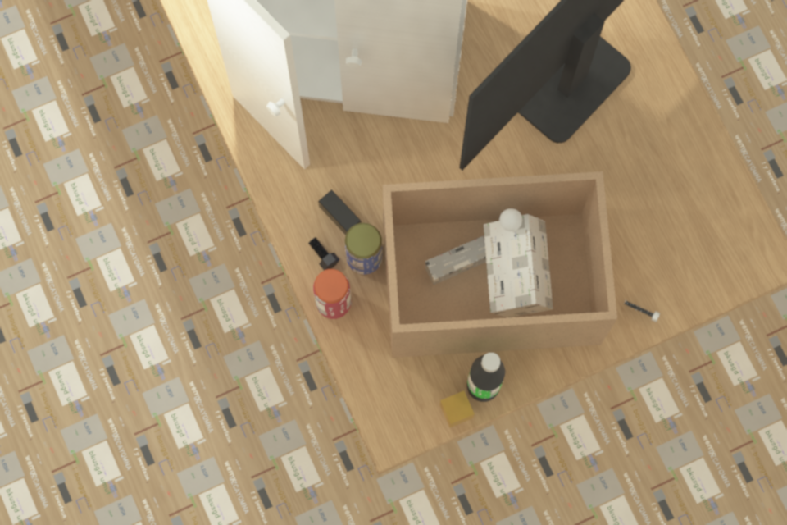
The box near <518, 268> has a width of 0.4 ft.
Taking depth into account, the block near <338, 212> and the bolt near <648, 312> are 1.9 ft apart.
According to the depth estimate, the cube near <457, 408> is 9.5 ft from the camera.
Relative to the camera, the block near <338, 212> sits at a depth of 9.8 ft.
